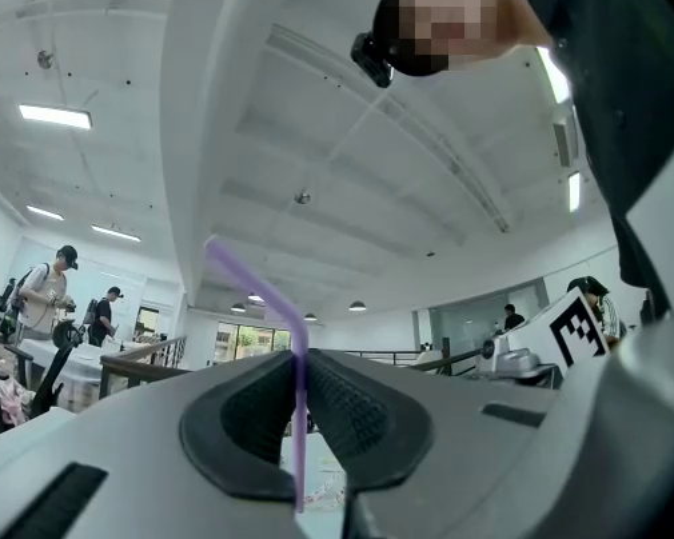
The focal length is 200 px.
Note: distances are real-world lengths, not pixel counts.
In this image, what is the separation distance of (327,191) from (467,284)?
14.240 ft

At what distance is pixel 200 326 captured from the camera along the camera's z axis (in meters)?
5.415

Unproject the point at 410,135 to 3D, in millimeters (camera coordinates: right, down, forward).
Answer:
(924, -1567, 2100)

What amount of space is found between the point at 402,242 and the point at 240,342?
5.558 metres

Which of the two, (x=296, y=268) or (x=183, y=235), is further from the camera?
(x=296, y=268)

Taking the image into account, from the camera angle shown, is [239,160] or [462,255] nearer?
[239,160]

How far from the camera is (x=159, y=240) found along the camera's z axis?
3920 mm

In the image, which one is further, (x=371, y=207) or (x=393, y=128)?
(x=371, y=207)

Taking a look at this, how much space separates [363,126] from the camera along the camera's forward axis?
7.324 ft

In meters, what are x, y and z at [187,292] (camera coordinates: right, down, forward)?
(-3.680, 0.635, 4.156)

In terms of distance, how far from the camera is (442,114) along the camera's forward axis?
1.884 metres

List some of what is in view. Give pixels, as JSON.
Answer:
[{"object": "thin purple bendy straw", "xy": [299, 414]}]

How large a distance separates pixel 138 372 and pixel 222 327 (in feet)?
19.129

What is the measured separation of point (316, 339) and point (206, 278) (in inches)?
175.48

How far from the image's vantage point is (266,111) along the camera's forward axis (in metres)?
1.922

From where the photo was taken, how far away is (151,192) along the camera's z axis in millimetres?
2814

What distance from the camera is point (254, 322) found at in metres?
5.913

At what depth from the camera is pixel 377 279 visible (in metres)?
6.728
